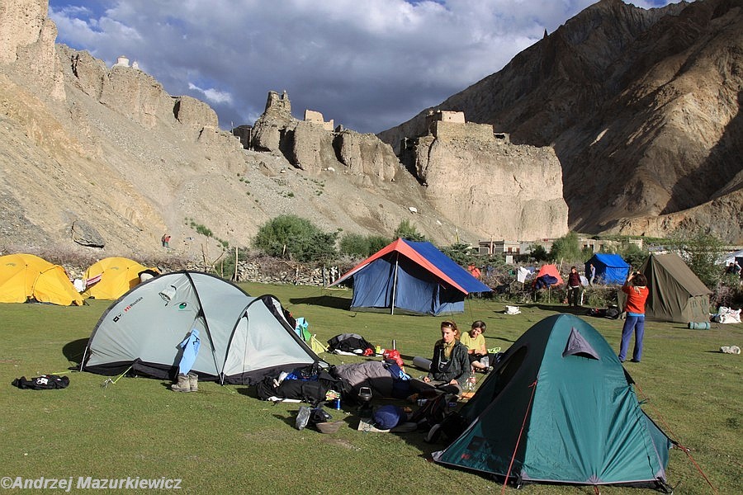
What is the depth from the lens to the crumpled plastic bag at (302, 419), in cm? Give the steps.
Edge pixels: (306, 405), (299, 430)
Actual size across the line of sight ≈ 29.7 cm
Size in the image = √((306 − 299)² + (430 − 405)²) = 26 px
Focal length ≈ 660 px
Distance = focal length × actual size ÷ size in the image = 660 × 29.7 ÷ 26 = 753.9 cm
